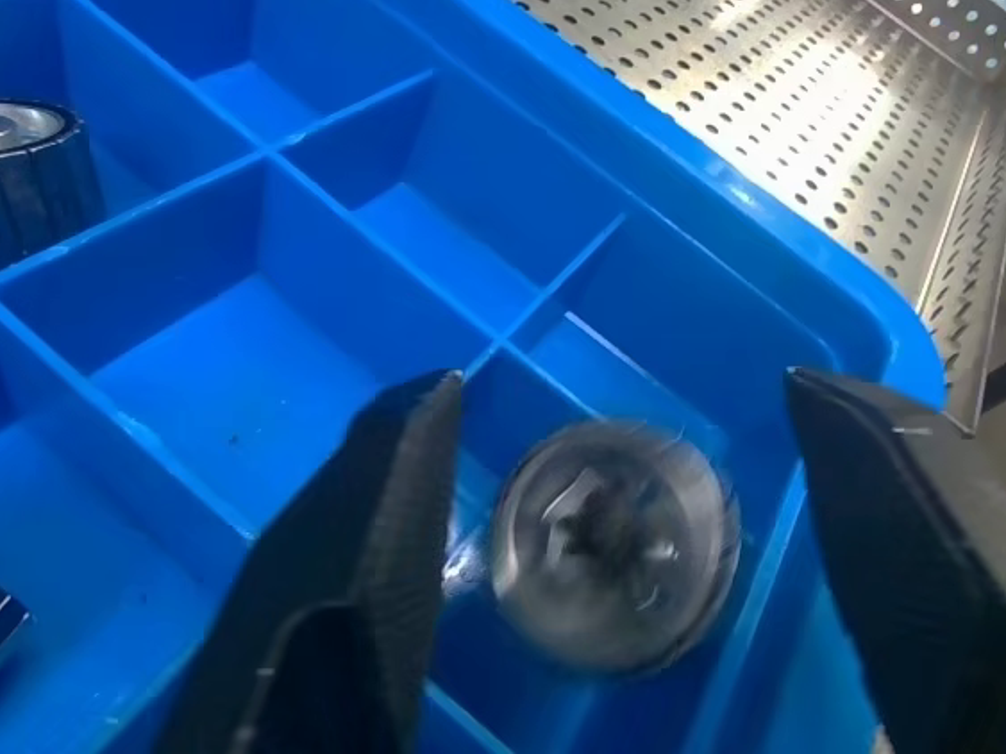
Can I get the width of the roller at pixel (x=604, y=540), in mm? My estimate is 36 millimetres.
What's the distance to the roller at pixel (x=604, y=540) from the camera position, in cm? Around 10.5 centimetres.
